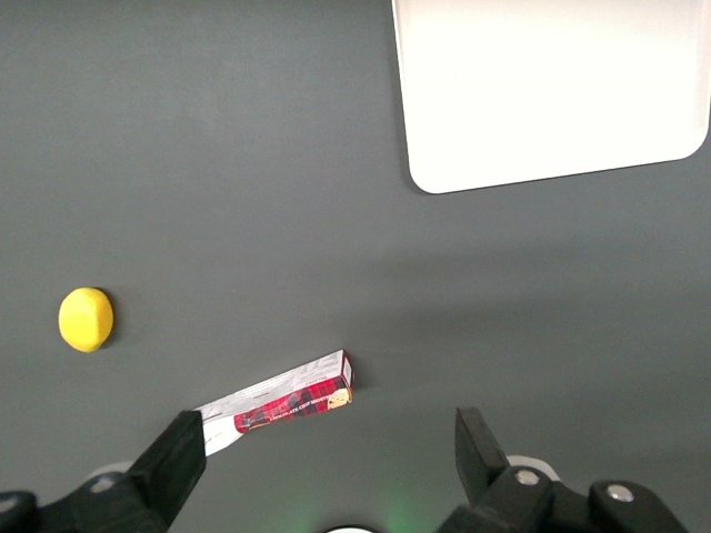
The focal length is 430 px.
Q: At which pixel can you see the yellow ball, and how far away, in centimeters?
A: (86, 318), 56.0 cm
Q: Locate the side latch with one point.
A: I can't answer that: there isn't a side latch in the photo.
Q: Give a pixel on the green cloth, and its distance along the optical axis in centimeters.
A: There isn't a green cloth in this view.
Q: From where this photo was taken, how far away is the surface at (351, 250)? Use a full sentence.
A: In camera coordinates, the surface at (351, 250) has a depth of 56.6 cm.
Q: Tell me the distance from the camera to the surface at (286, 353). Use a full sentence.
A: Relative to the camera, the surface at (286, 353) sits at a depth of 59.9 cm.
